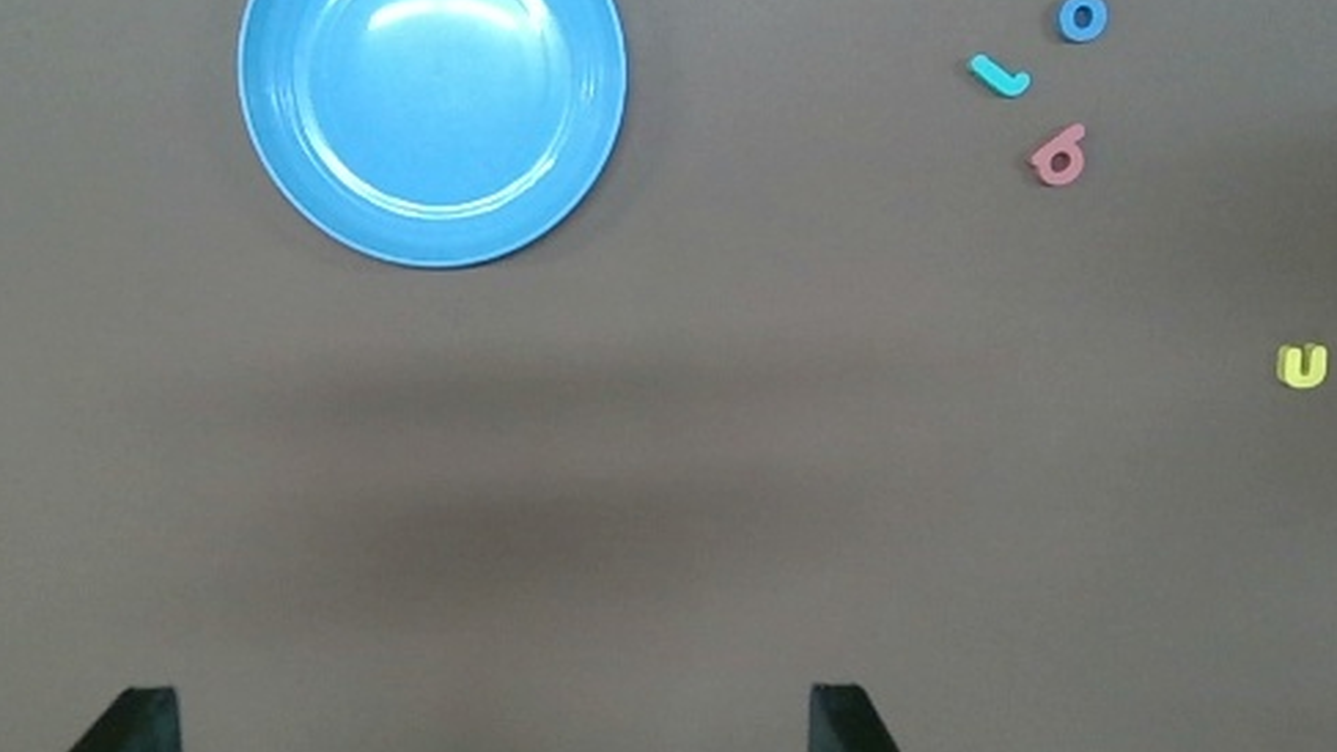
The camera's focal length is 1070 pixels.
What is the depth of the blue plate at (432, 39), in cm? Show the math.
Actual span ≈ 19.8 cm
Opposite edges: (240, 68), (624, 68)
Span in pixels = 624 − 240 = 384 px
Depth = focal length × actual span / span in pixels = 1070 × 19.8 / 384 = 55.2 cm
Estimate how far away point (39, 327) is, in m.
0.588
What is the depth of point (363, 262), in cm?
58.3
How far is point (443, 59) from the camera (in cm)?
56.1
